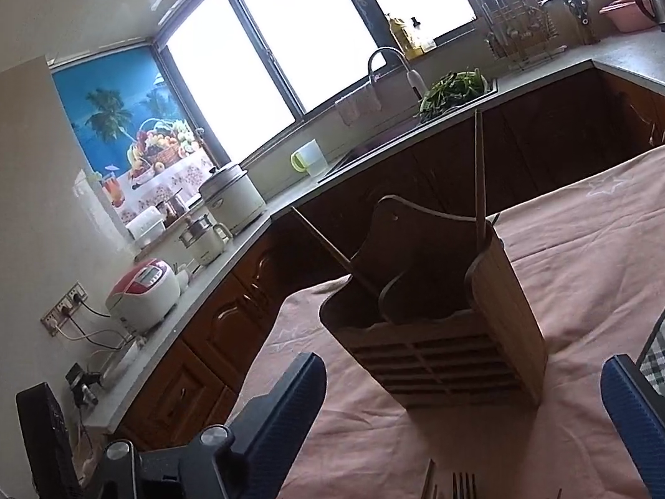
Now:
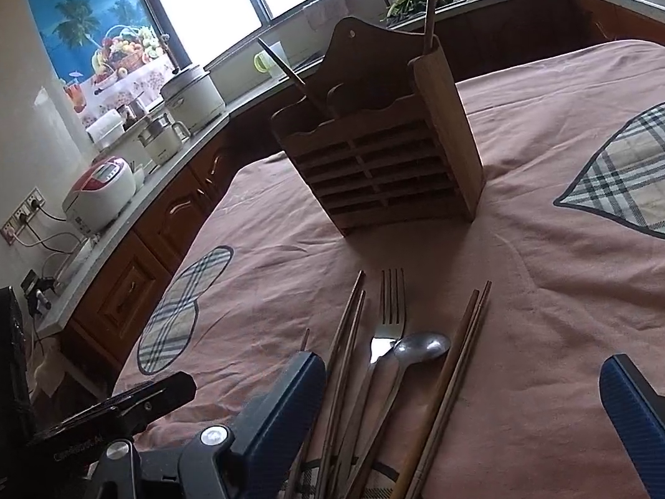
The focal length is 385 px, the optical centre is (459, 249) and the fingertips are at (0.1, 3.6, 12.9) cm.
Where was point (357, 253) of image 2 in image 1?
[423, 437]
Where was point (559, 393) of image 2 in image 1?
out of view
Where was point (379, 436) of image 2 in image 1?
out of view
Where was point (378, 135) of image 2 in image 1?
[438, 342]
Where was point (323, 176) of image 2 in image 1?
[382, 366]
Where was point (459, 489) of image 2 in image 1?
out of view
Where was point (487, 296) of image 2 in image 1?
out of view
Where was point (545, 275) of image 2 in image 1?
[613, 478]
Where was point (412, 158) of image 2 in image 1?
[475, 361]
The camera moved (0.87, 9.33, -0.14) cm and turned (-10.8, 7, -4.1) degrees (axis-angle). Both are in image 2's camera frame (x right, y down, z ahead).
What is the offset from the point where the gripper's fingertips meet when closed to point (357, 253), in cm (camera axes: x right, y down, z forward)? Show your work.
Same point in image 1: (423, 437)
Lens distortion: too large to triangulate
Depth ≈ 31.7 cm
Right of the camera ≈ -8.7 cm
Down from the camera ≈ 0.3 cm
Offset = (right, down, depth) - fingertips = (-8.7, 0.3, 31.7) - (0.1, 3.6, 12.9) = (-8.8, -3.3, 18.8) cm
Between the fingers? no
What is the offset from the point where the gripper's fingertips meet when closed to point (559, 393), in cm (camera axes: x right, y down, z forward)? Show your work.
Same point in image 1: out of view, so can't triangulate
Depth ≈ 17.2 cm
Right of the camera ≈ 4.8 cm
Down from the camera ≈ 6.9 cm
Offset = (right, down, depth) - fingertips = (4.8, 6.9, 17.2) - (0.1, 3.6, 12.9) = (4.7, 3.3, 4.3) cm
Between the fingers? no
